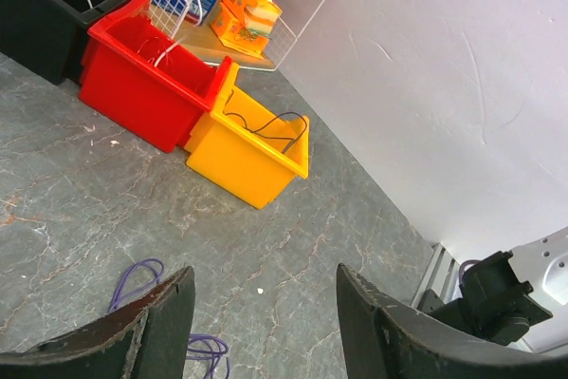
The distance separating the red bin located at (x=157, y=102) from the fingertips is 273 millimetres.
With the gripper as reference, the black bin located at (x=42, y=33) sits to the left.
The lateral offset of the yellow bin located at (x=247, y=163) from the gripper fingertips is 21 millimetres to the left.
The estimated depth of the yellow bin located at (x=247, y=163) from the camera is 394 millimetres.
